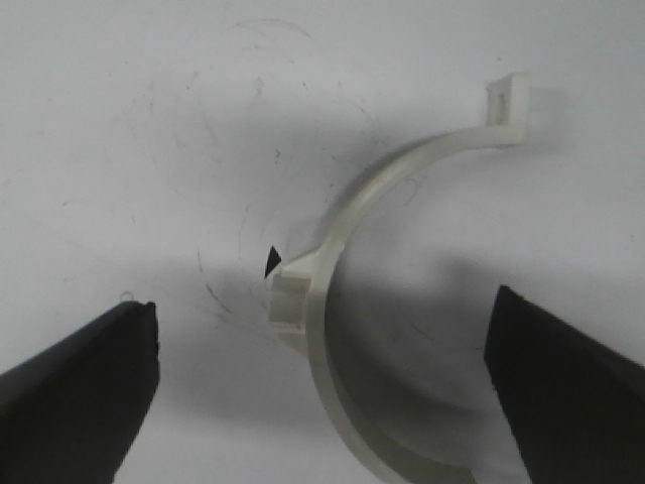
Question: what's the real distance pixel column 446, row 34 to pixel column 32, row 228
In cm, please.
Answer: 15.3 centimeters.

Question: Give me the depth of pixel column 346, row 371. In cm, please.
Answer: 17.1 centimeters.

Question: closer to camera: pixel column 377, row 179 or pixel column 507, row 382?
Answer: Pixel column 507, row 382.

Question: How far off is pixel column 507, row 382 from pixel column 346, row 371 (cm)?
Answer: 7.0 centimeters.

